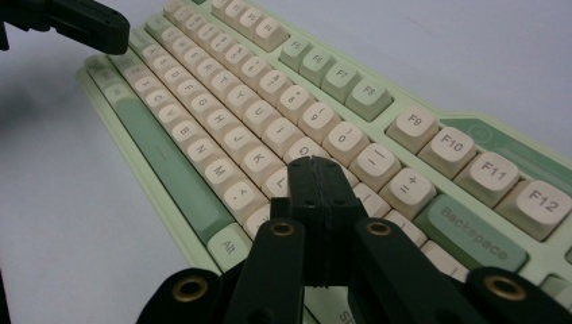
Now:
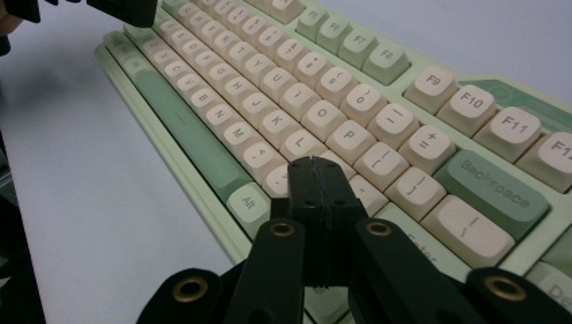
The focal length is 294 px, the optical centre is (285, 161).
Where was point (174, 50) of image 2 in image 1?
[158, 77]
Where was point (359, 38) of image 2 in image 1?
[342, 72]
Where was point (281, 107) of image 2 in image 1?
[264, 143]
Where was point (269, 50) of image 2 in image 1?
[252, 81]
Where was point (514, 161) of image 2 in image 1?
[493, 206]
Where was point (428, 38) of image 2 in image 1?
[412, 65]
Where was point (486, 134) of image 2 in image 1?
[466, 178]
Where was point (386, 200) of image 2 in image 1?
hidden
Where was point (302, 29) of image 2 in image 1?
[286, 58]
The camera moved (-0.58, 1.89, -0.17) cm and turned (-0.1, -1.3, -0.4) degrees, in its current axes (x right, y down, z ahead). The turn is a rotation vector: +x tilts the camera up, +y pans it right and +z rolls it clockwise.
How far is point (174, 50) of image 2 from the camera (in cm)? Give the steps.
In image 1: (158, 77)
Lens distortion: small
With the camera's turn undone = (158, 77) rotated by (0.1, 1.3, 0.4) degrees = (166, 76)
Shift in y = 76 - 50 = 26 px
Pixels from centre = 76 - 161 = -85 px
Depth = (focal length · move down - pixels from centre · move ahead) / shift = (294 · 1.89 - (-85) · (-0.17)) / 26 = (555.66 - 14.45) / 26 = 541.21 / 26 = 20.8 cm
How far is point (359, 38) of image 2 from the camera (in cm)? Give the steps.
In image 1: (342, 72)
Lens distortion: small
With the camera's turn undone = (342, 72) rotated by (0.1, 1.3, 0.4) degrees = (350, 71)
Shift in y = 71 - 38 = 33 px
Pixels from centre = 71 - 161 = -90 px
Depth = (focal length · move down - pixels from centre · move ahead) / shift = (294 · 1.89 - (-90) · (-0.17)) / 33 = (555.66 - 15.3) / 33 = 540.36 / 33 = 16.4 cm
